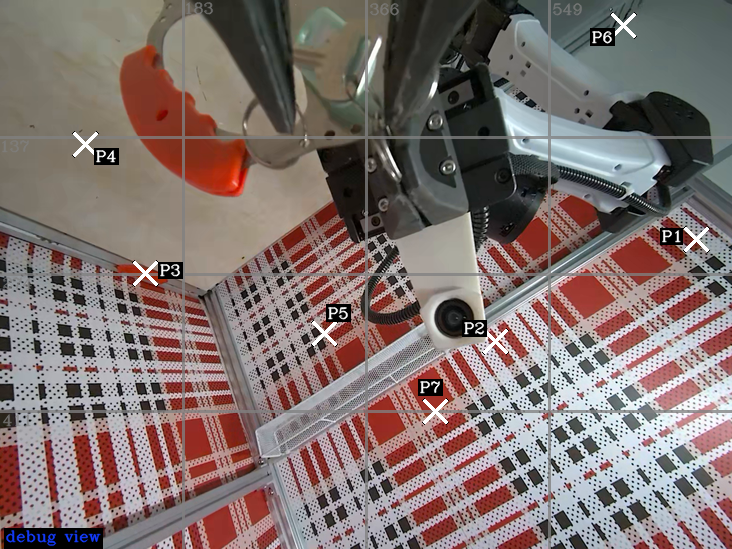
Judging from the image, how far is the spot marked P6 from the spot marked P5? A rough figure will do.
Somewhere around 104 centimetres.
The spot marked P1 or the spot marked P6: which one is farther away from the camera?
The spot marked P6, I'd say.
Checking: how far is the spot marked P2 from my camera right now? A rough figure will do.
Maybe 67 centimetres.
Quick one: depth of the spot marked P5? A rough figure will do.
It's about 76 centimetres away.
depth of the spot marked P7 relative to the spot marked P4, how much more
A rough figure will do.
by 25 centimetres
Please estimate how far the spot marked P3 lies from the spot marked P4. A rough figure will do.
It's about 32 centimetres.
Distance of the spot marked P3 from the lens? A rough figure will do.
Looks like 65 centimetres.
